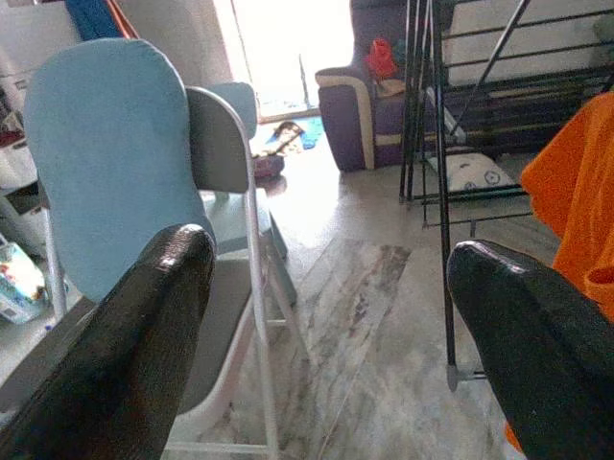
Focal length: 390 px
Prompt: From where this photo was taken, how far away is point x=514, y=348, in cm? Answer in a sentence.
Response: Relative to the camera, point x=514, y=348 sits at a depth of 7.3 cm.

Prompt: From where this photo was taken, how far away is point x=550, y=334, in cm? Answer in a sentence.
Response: Relative to the camera, point x=550, y=334 sits at a depth of 6.4 cm.

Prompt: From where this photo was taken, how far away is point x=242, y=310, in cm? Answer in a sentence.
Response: Relative to the camera, point x=242, y=310 sits at a depth of 64.3 cm.

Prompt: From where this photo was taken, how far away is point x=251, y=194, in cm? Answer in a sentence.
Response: Relative to the camera, point x=251, y=194 sits at a depth of 63.2 cm.

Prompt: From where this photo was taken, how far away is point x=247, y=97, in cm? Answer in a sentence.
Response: Relative to the camera, point x=247, y=97 sits at a depth of 110.9 cm.

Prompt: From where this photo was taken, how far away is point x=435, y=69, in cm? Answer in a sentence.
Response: Relative to the camera, point x=435, y=69 sits at a depth of 76.7 cm.

